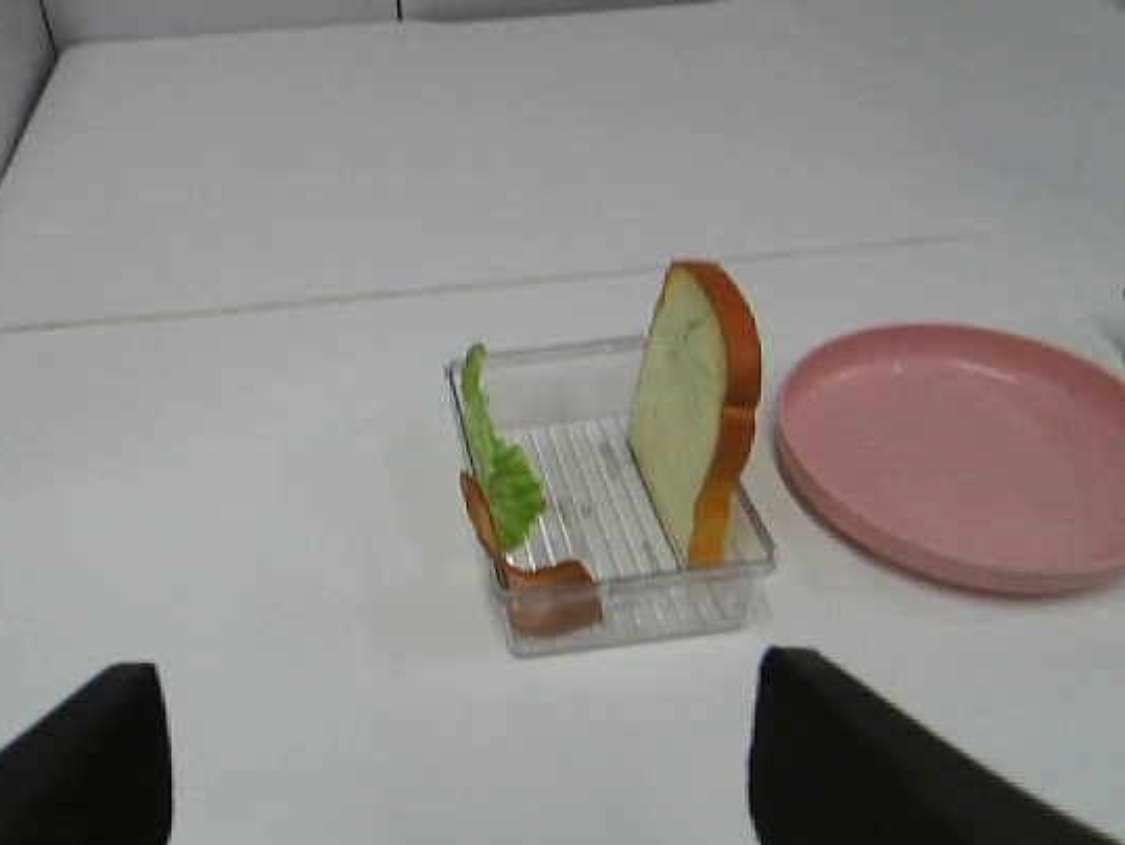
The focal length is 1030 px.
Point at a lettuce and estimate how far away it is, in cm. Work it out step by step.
Location: (504, 471)
Opposite edges: (463, 366), (528, 534)
Apparent span = √((528 − 463)² + (534 − 366)²) = 180 px
Physical span ≈ 9.8 cm
Distance = focal length × physical span ÷ apparent span = 1030 × 9.8 ÷ 180 = 56.1 cm
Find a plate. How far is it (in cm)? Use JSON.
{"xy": [960, 448], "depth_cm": 60.1}
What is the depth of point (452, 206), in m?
0.86
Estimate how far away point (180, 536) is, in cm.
57.1
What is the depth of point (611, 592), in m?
0.47
